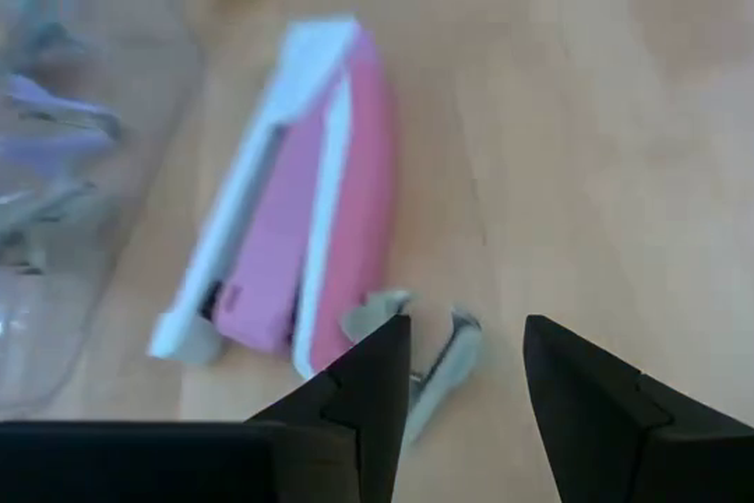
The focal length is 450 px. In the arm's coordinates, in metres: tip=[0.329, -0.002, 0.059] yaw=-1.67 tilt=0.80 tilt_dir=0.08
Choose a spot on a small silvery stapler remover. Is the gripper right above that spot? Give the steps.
Small silvery stapler remover: at (436, 359)
Where the gripper would land: (485, 383)
Offset right in the image ≈ -0.018 m
Offset up in the image ≈ 0.009 m
Image right, in the arm's axes = (cos(yaw), sin(yaw)) = (cos(-1.67), sin(-1.67)) = (-0.099, -0.995)
Image up, in the arm's axes = (-sin(yaw), cos(yaw)) = (0.995, -0.099)
Move = offset right × image right + offset up × image up = -0.018 × (-0.099, -0.995) + 0.009 × (0.995, -0.099) = (0.011, 0.017) m
Goal = tip + move = (0.329, -0.002) + (0.011, 0.017) = (0.340, 0.015) m
Length of the move = √(0.011² + 0.017²) = 0.02025 m
Lined up (within 0.02 m)? 0.02025 ≥ 0.02, so no
